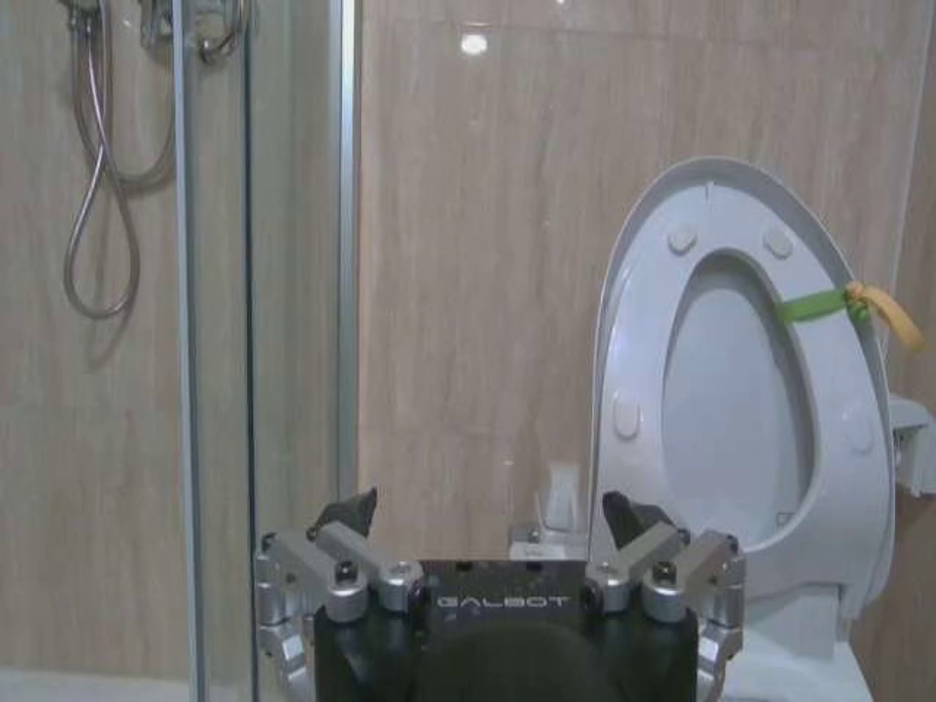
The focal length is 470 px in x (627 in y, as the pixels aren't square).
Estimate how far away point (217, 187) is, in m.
0.590
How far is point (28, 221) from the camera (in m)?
0.956
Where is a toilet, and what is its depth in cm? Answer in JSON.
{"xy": [739, 420], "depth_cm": 67.8}
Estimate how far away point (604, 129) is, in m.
0.917
